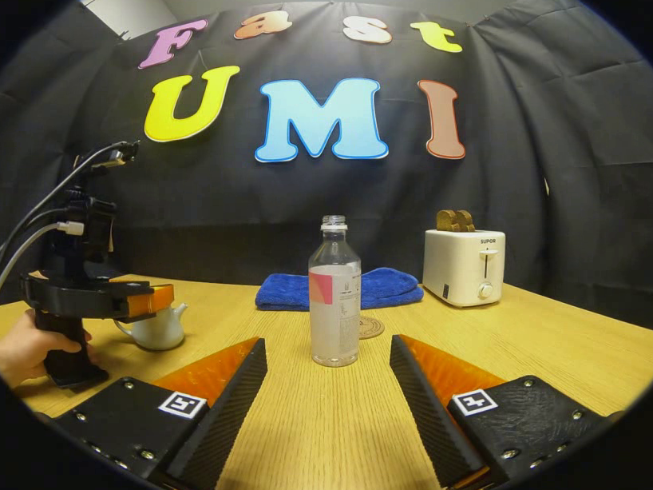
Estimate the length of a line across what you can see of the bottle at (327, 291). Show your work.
True size ≈ 5.4 cm
Endpoints: (308, 291), (360, 291)
Size in the image = 360 − 308 = 52 px
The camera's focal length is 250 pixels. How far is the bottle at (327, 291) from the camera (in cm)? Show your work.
Depth = focal length × true size / size in the image = 250 × 5.4 / 52 = 26.0 cm
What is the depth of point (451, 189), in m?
0.674
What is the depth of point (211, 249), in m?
0.643
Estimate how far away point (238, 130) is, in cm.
62.4
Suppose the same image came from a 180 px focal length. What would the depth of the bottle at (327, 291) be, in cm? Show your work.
Depth = focal length × true size / size in the image = 180 × 5.4 / 52 = 18.7 cm
